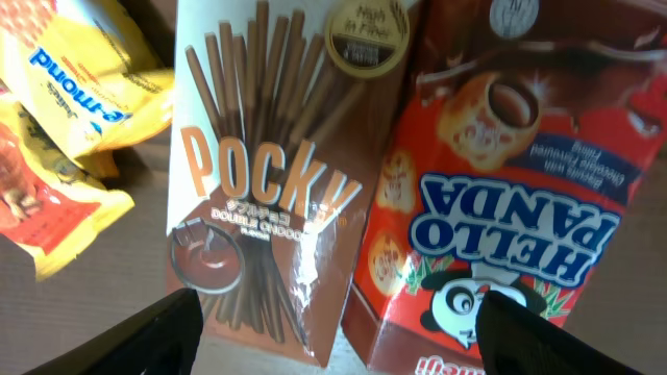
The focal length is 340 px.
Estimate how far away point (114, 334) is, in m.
0.07
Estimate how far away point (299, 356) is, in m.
0.14
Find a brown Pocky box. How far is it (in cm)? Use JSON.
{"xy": [290, 64], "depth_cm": 10.4}
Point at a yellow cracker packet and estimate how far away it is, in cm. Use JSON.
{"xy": [87, 79], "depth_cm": 11.7}
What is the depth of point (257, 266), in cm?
12.5
